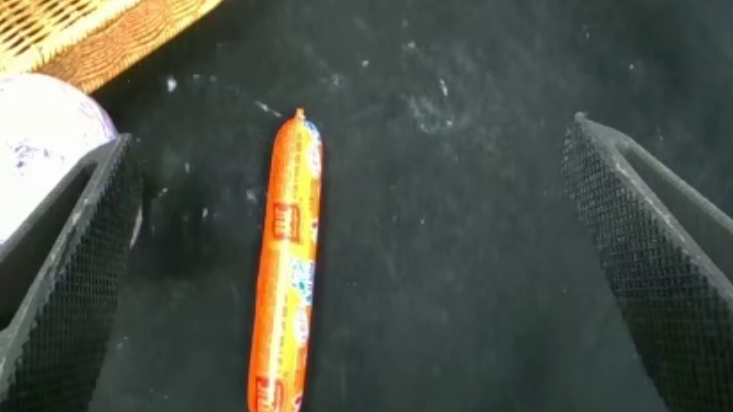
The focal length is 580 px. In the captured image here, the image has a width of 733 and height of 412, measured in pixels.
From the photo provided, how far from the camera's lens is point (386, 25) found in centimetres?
38.4

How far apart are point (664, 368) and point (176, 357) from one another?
9.91 inches

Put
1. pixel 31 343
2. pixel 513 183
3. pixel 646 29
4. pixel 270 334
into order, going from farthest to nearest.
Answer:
pixel 646 29 > pixel 513 183 > pixel 270 334 > pixel 31 343

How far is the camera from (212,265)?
1.028 ft

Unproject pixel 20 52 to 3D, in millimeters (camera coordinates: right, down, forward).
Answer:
(-193, -85, 295)

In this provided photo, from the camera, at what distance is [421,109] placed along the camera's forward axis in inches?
14.90

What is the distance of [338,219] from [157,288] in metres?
0.110

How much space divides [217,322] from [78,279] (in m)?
0.225

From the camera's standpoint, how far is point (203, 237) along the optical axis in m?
0.315

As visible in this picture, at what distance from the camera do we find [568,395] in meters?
0.366

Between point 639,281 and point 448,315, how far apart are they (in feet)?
0.825

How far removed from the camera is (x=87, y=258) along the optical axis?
95mm

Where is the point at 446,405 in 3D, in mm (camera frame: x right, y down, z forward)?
(44, 112, 340)

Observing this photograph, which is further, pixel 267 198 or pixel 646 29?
pixel 646 29

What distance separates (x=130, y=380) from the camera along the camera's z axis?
288 mm

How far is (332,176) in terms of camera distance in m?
0.348

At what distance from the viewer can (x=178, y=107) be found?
0.326 m

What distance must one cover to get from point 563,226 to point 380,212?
4.98 inches

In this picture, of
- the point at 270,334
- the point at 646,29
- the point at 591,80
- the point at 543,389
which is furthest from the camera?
the point at 646,29

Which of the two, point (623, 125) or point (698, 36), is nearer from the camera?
point (623, 125)

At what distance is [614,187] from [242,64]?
10.87 inches

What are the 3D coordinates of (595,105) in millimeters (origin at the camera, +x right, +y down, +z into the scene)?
(163, -73, 425)

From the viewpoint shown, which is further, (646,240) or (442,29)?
(442,29)
